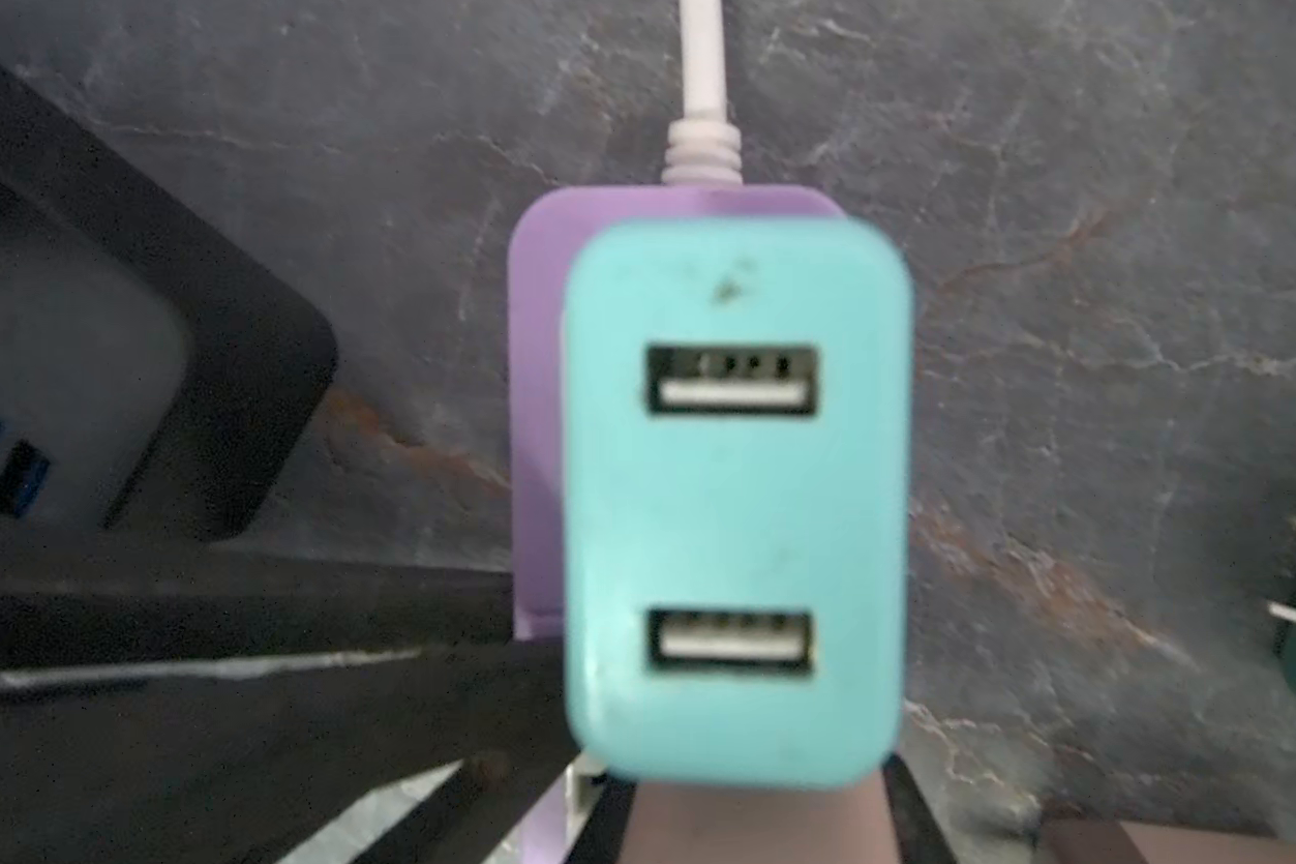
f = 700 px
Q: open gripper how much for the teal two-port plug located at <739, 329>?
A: 2.5cm
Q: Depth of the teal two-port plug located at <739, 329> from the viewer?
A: 4.9cm
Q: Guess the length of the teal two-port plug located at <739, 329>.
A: 3.9cm
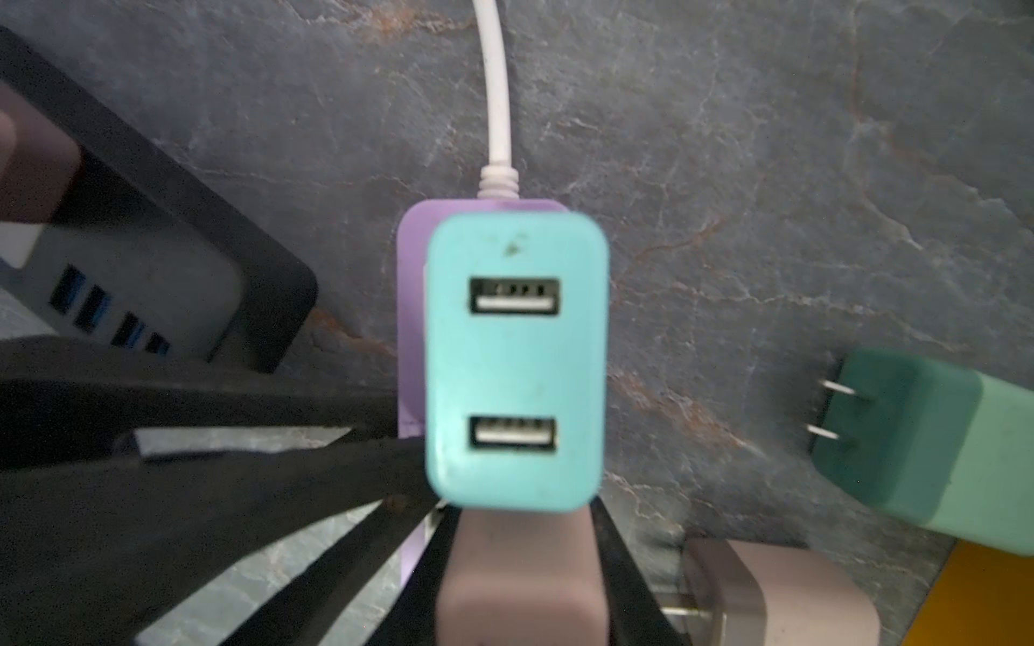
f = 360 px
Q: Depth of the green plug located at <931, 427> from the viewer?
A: 9.3cm
